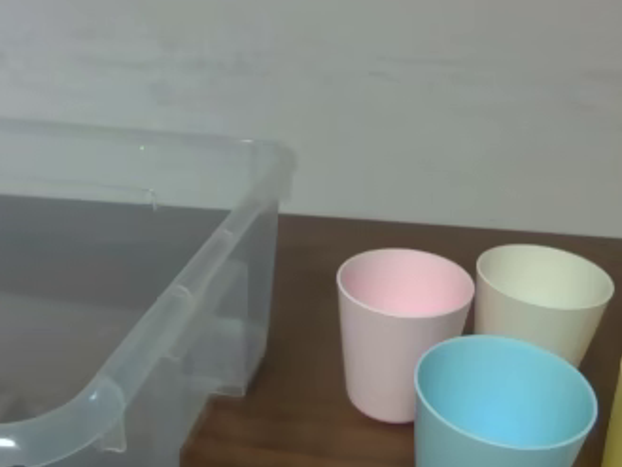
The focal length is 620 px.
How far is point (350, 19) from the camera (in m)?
0.520
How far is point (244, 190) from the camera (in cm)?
36.4
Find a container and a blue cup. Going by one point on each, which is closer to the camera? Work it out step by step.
Container: pixel (4, 273), depth: about 43.4 cm
Blue cup: pixel (509, 407), depth: about 30.7 cm
Compare the depths: 30.7 < 43.4
Closer to the camera: blue cup
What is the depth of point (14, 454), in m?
0.156
